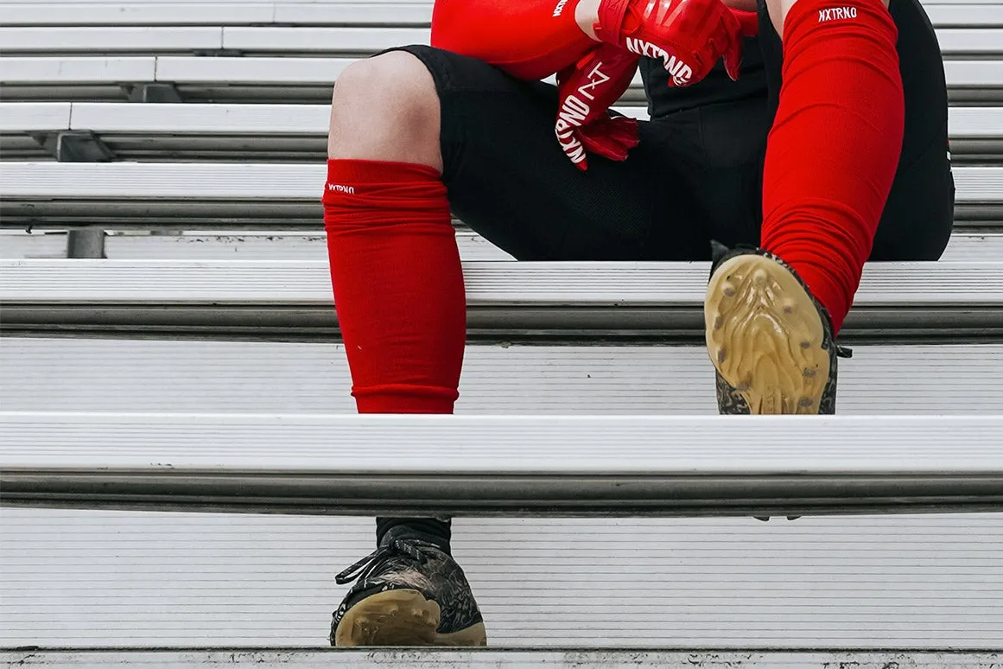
Looking at this photo, what's the depth of the spot at pixel (561, 450)? -> Approximately 1.80 meters.
What's the z-distance of the red leg sleeve at (834, 140) from the camera? -> The camera is 1.95 meters from the red leg sleeve at (834, 140).
Quick one: depth of the football cleat at (769, 339)? -> Its depth is about 1.84 meters.
The spot at pixel (421, 97) closer than 3.9 meters to the lens? True or false? -> True
Between the football cleat at (769, 339) and the red leg sleeve at (834, 140), how far is it? -> Around 0.21 meters, point to point.
